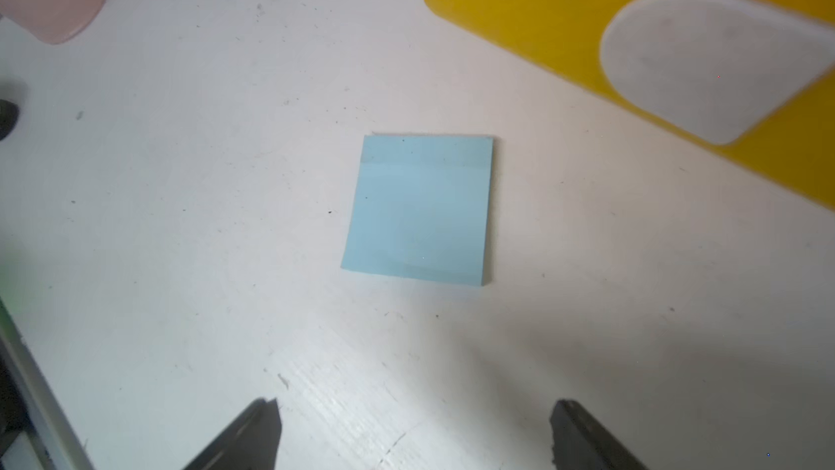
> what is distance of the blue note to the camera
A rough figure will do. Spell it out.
Nineteen centimetres
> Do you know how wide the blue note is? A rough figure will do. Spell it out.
Eight centimetres
